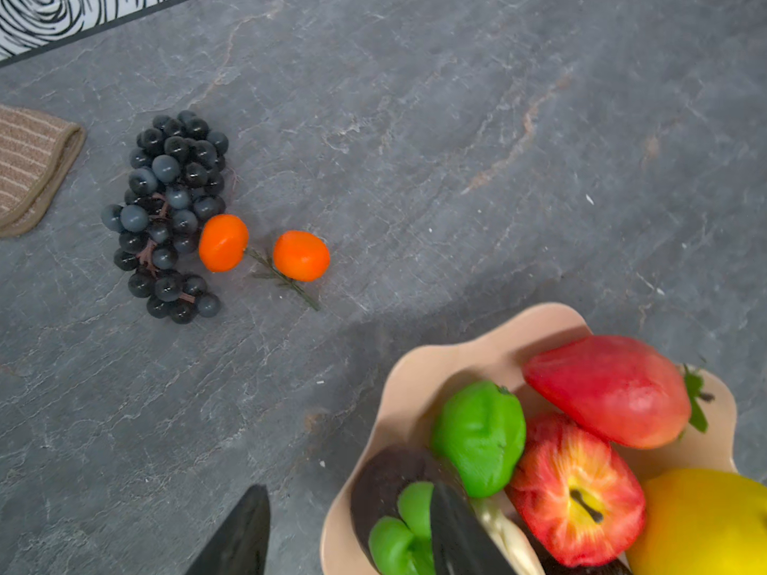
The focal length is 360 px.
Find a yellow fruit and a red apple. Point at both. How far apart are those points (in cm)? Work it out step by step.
Yellow fruit: pixel (726, 551), depth ≈ 15.3 cm
Red apple: pixel (574, 491), depth ≈ 18.5 cm
Difference across the image ≈ 4.7 cm
Depth difference = 18.5 - 15.3 = 3.2 cm
Straight-line distance = √(difference across the image² + depth difference²) = √(4.7² + 3.2²) = 5.7 cm
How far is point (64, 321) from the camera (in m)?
0.29
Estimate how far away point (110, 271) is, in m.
0.30
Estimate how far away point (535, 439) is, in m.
0.21
